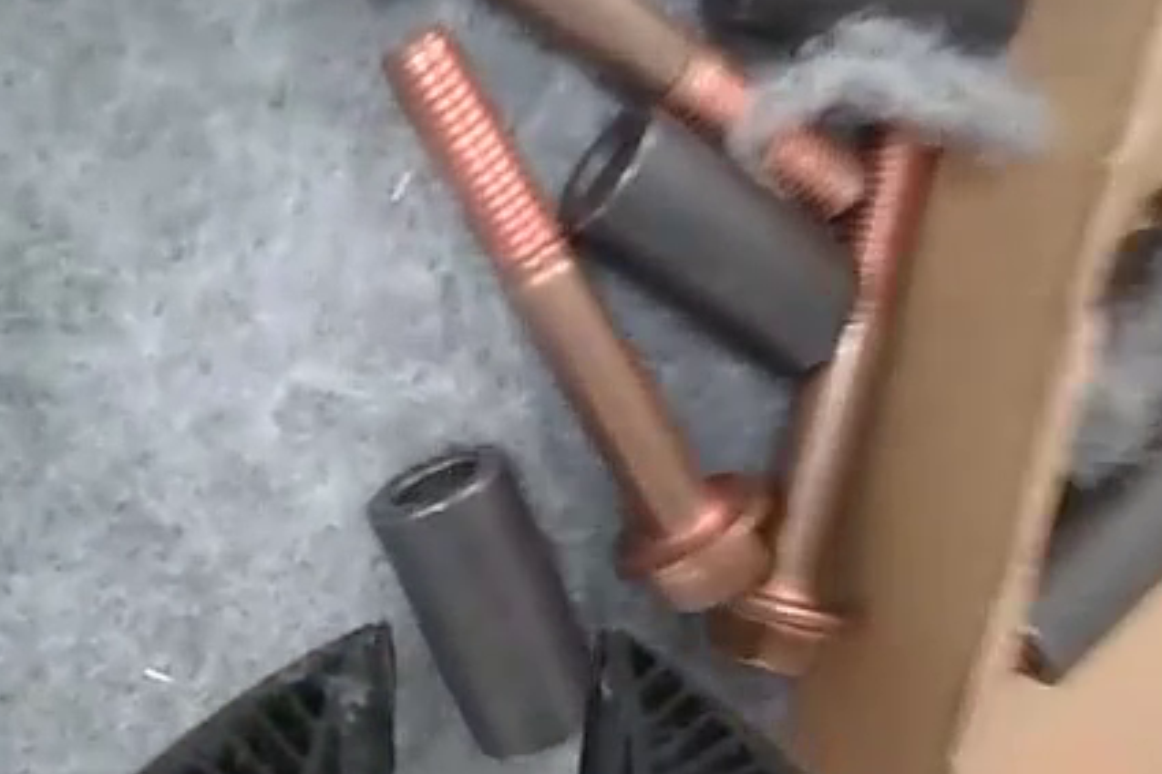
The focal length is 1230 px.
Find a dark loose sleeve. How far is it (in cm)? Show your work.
Pixel: (477, 603)
Endpoints: (427, 461), (558, 744)
Apparent span = √((558 − 427)² + (744 − 461)²) = 312 px
True span ≈ 3.9 cm
Distance = focal length × true span ÷ apparent span = 1230 × 3.9 ÷ 312 = 15.4 cm
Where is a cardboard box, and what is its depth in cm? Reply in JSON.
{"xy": [1015, 332], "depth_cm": 13.9}
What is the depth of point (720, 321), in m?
0.154
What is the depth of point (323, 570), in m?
0.152
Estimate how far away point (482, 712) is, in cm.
15.1
